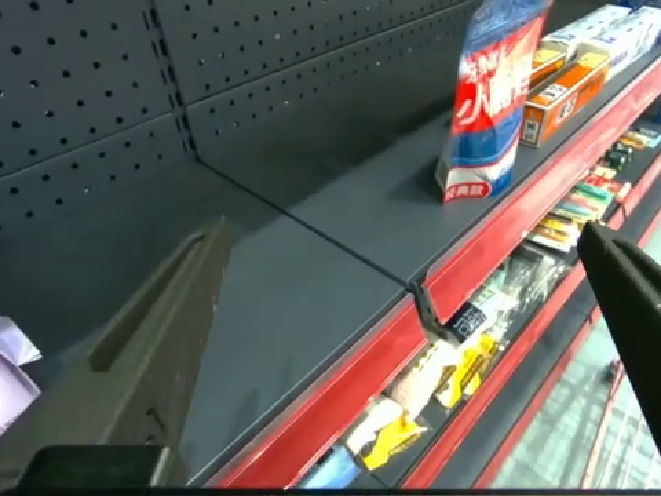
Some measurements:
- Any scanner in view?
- No.
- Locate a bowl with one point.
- This image doesn't seem to have a bowl in it.
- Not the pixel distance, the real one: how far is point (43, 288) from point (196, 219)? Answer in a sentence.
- The direct distance between point (43, 288) and point (196, 219) works out to 13.0 centimetres.
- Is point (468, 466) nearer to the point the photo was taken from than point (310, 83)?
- No.
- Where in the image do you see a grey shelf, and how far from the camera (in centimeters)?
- (306, 298), 34.3 centimetres
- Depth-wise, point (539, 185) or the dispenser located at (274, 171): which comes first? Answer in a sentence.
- I can't spot any dispenser.
